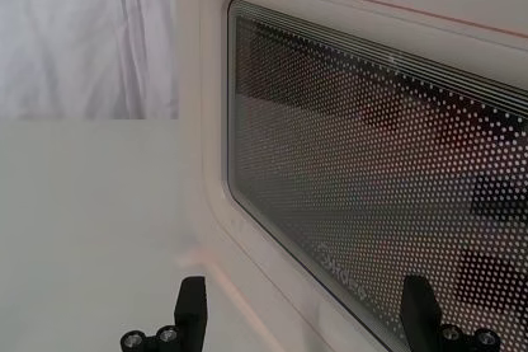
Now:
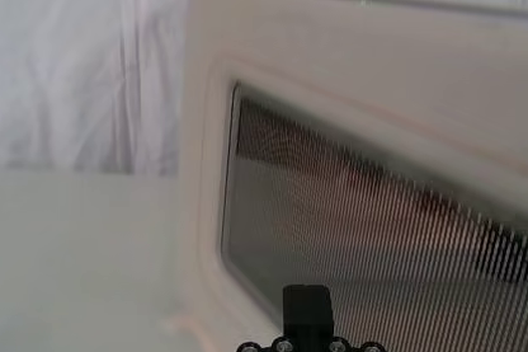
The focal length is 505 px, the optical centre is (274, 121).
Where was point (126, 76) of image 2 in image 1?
[128, 20]
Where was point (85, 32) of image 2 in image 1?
out of view
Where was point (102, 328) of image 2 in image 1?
[115, 267]
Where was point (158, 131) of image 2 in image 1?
[166, 75]
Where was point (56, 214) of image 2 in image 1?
[66, 160]
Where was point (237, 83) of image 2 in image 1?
out of view
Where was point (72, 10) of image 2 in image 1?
out of view
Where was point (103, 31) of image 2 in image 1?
out of view
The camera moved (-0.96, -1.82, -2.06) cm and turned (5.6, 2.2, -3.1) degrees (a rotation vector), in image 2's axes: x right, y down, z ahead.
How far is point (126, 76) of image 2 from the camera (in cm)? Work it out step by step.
Match in image 1: (128, 20)
Lens distortion: small
With the camera's turn undone = (128, 20) rotated by (-5.6, -2.2, 3.1) degrees = (114, 61)
Shift in y = 61 − 76 = -15 px
Pixels from centre = 61 − 121 = -60 px
Depth = (focal length × move down − pixels from centre × move ahead) ÷ shift = (505 × (-1.82) − (-60) × (-2.06)) ÷ (-15) = (-919.1 − 123.6) ÷ (-15) = -1042.7 ÷ (-15) = 69.5 cm
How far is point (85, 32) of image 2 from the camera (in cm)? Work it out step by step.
Match in image 1: out of view, so can't triangulate
Estimated depth ≈ 66.0 cm
